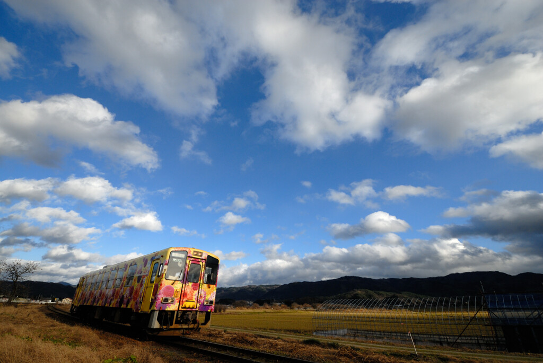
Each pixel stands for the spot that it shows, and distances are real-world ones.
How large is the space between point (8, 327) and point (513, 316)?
3385 cm

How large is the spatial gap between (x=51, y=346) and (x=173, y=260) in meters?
6.63

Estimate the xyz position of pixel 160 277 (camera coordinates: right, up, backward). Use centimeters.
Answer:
(-622, -540, -1442)

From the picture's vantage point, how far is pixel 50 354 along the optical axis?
8.00 metres

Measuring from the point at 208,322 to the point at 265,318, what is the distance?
41.1 meters

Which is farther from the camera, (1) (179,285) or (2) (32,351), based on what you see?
(1) (179,285)

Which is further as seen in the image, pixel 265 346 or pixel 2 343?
pixel 265 346

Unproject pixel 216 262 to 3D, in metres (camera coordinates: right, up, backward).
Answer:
(-3.73, -5.48, -17.45)

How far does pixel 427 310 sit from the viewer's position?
90.9 feet

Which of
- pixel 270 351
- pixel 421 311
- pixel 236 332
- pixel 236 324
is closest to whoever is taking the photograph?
pixel 270 351

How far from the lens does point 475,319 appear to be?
23.0 metres

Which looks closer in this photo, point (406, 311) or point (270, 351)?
point (270, 351)

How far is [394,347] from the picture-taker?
63.4 feet

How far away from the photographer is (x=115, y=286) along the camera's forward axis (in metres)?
19.5

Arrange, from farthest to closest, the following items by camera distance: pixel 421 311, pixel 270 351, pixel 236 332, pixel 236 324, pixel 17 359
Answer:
pixel 236 324, pixel 421 311, pixel 236 332, pixel 270 351, pixel 17 359

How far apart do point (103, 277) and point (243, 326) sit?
18.1m

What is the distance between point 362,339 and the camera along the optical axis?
25766 millimetres

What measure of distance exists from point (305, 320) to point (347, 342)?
26312 millimetres

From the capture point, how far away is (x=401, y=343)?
23219mm

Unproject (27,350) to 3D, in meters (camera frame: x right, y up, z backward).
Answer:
(-8.01, -5.53, -8.41)

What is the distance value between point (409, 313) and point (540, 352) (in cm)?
1069

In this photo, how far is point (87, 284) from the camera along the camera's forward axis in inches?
1070

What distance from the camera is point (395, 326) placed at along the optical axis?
2775cm
